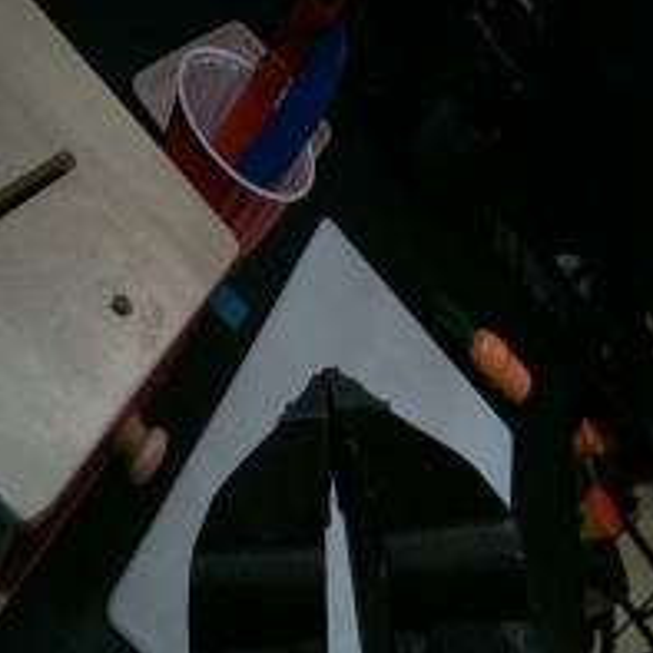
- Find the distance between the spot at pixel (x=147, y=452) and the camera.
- 0.248 meters
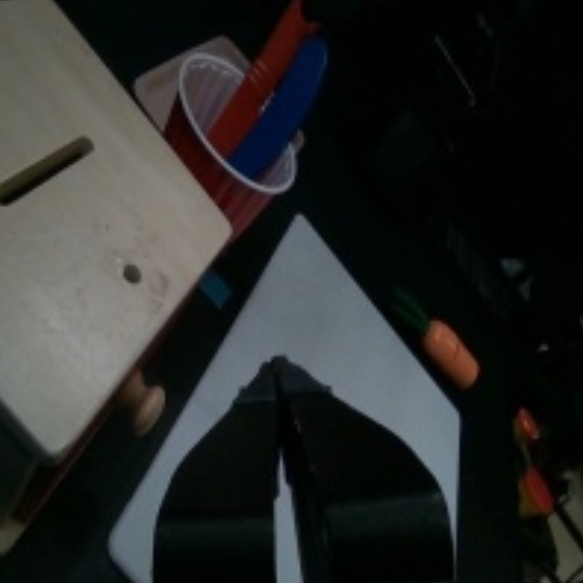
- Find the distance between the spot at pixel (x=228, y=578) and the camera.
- 0.069 meters
